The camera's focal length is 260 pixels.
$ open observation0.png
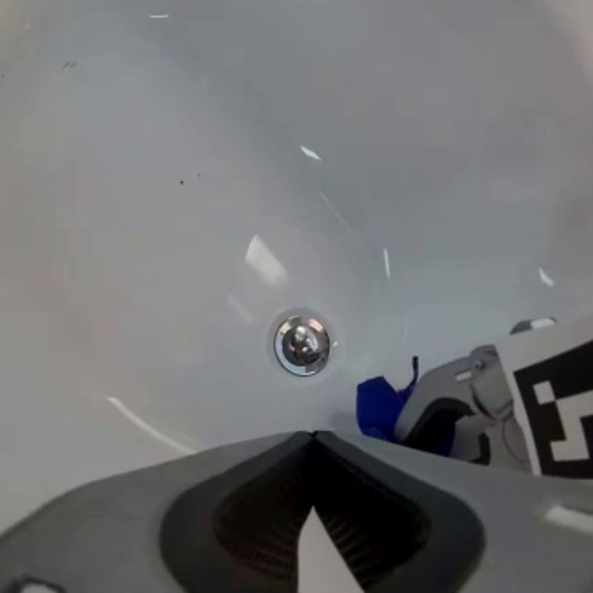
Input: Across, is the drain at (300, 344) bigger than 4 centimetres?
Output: Yes
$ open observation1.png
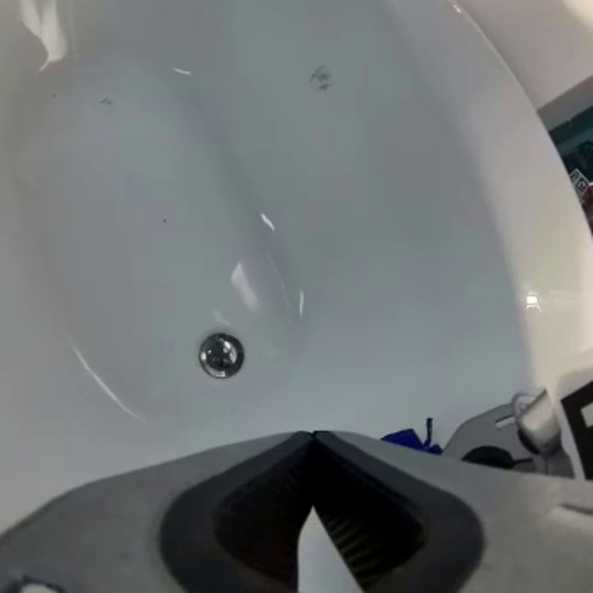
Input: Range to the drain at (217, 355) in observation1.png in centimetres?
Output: 37.4 centimetres
